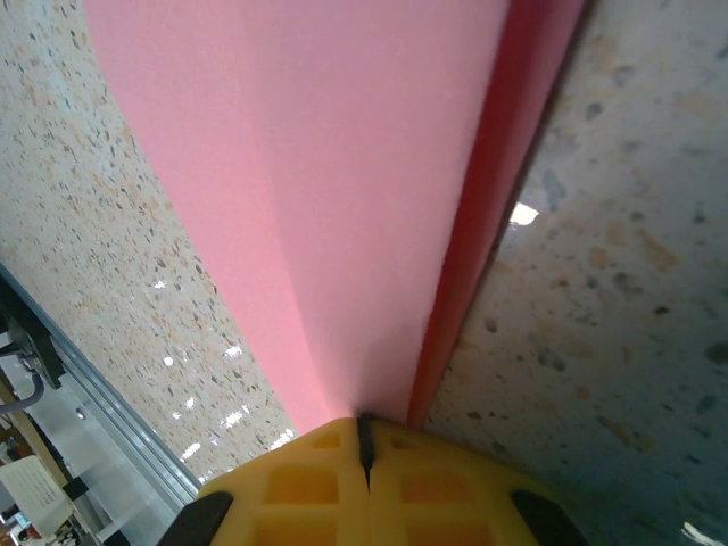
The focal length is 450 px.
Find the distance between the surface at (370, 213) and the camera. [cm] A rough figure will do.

6 cm

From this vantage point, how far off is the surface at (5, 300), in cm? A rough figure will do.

31 cm

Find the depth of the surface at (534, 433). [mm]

65 mm

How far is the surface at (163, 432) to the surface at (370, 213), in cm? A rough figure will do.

20 cm

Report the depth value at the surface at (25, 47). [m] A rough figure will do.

0.12 m

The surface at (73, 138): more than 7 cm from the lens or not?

yes

